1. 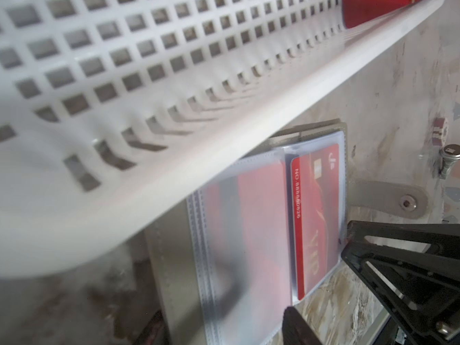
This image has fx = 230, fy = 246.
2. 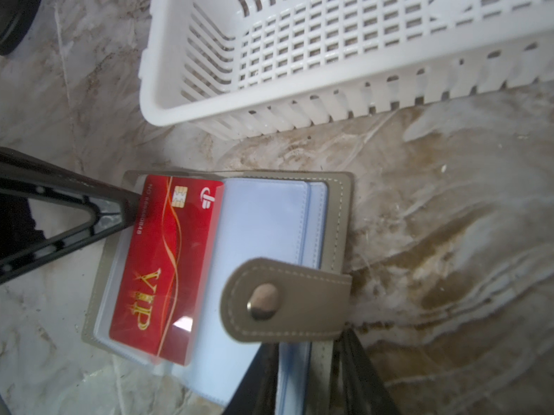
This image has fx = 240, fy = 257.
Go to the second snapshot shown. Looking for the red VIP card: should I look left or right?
Left.
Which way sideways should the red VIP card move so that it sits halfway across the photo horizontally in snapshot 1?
Left.
